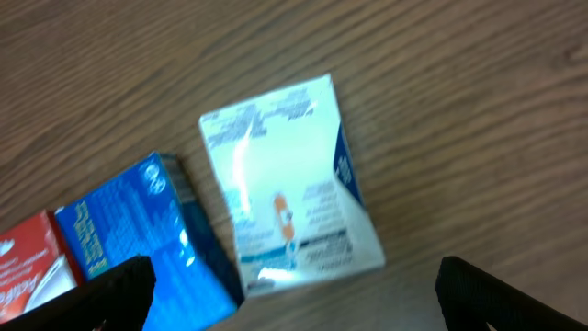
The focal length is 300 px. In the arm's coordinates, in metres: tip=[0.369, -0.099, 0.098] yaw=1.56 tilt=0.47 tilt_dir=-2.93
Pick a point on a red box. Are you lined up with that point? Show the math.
Red box: at (39, 269)
Spot straight below the gripper: (305, 231)
Gap right in the image ~ -0.178 m
Gap up in the image ~ -0.034 m
Image right, in the arm's axes = (cos(yaw), sin(yaw)) = (cos(1.56), sin(1.56)) = (0.011, 1.000)
Image up, in the arm's axes = (-sin(yaw), cos(yaw)) = (-1.000, 0.011)
Move = gap right * image right + gap up * image up = -0.178 * (0.011, 1.000) + (-0.034) * (-1.000, 0.011) = (0.032, -0.178) m
Goal = tip + move = (0.369, -0.099) + (0.032, -0.178) = (0.401, -0.277) m
Length of the move = sqrt(0.032**2 + (-0.178)**2) = 0.181 m
Lined up (within 0.02 m)? 0.181 >= 0.02, so no
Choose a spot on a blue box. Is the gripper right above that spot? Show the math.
Blue box: at (138, 216)
Spot straight below the gripper: (305, 231)
Gap right in the image ~ -0.107 m
Gap up in the image ~ 0.004 m
Image right, in the arm's axes = (cos(yaw), sin(yaw)) = (cos(1.56), sin(1.56)) = (0.011, 1.000)
Image up, in the arm's axes = (-sin(yaw), cos(yaw)) = (-1.000, 0.011)
Move = gap right * image right + gap up * image up = -0.107 * (0.011, 1.000) + 0.004 * (-1.000, 0.011) = (-0.005, -0.107) m
Goal = tip + move = (0.369, -0.099) + (-0.005, -0.107) = (0.364, -0.206) m
Length of the move = sqrt((-0.005)**2 + (-0.107)**2) = 0.107 m
Lined up (within 0.02 m)? 0.107 >= 0.02, so no
